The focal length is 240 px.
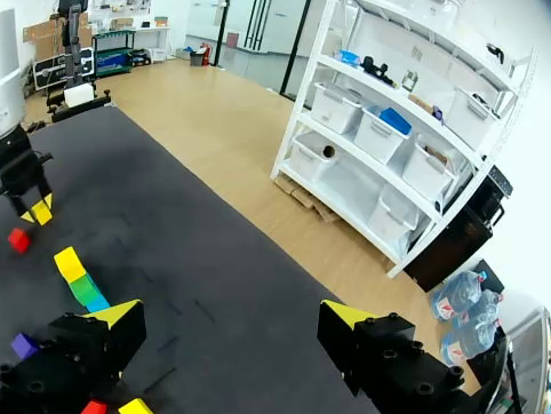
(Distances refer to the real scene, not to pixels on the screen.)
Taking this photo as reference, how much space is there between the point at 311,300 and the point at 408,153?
1437mm

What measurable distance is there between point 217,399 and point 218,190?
1.388 metres

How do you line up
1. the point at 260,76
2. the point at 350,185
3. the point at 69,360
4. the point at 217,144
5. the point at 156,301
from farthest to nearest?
the point at 260,76 > the point at 217,144 > the point at 350,185 > the point at 156,301 > the point at 69,360

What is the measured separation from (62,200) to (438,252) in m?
1.802

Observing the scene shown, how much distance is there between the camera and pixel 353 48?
137.6 centimetres

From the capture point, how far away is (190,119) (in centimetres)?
206.1

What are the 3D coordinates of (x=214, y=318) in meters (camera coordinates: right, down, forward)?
(-0.085, 0.161, 0.314)

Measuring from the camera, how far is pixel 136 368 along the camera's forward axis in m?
0.223

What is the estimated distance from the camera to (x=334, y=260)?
1.411m

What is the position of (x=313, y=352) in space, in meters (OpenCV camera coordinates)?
(0.066, 0.220, 0.319)

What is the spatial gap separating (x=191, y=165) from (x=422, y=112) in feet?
4.905

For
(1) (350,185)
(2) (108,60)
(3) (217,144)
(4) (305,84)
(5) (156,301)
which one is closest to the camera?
(5) (156,301)

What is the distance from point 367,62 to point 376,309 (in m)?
1.448

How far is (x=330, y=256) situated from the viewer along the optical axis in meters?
1.423

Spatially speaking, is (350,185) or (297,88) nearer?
(350,185)

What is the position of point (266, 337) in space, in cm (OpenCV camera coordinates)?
(-0.8, 19.1, 31.8)

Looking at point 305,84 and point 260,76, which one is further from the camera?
point 260,76

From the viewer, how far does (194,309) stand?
314 millimetres

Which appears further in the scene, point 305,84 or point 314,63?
point 305,84

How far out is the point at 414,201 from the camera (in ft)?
3.873

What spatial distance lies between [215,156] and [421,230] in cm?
162.6

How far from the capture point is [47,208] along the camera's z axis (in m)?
0.299

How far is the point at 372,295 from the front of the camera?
4.253 feet
